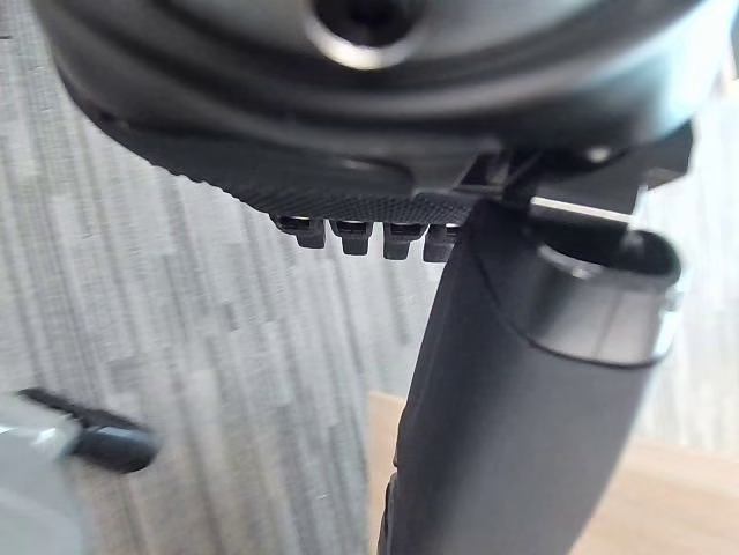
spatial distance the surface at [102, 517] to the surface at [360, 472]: 41.9cm
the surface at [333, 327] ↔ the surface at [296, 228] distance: 58.3cm
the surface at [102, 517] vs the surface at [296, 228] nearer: the surface at [296, 228]
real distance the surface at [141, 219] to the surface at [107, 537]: 47.4cm
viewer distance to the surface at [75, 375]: 48.8cm
